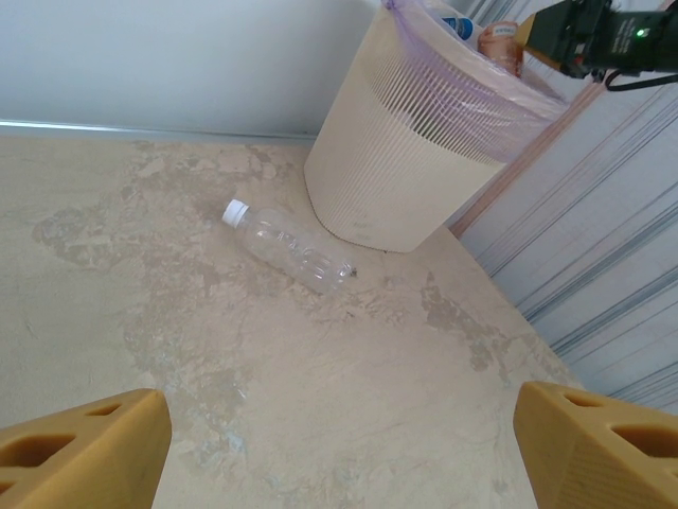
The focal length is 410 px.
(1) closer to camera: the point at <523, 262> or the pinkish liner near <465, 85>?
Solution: Closer: the pinkish liner near <465, 85>
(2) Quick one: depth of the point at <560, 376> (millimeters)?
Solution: 666mm.
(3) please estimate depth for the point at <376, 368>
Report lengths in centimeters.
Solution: Close to 48.4cm.
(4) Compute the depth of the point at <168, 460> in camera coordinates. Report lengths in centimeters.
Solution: Somewhere near 31.8cm.
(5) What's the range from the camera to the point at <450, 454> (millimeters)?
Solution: Roughly 455mm.
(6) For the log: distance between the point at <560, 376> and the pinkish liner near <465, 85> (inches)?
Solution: About 19.7in apart.
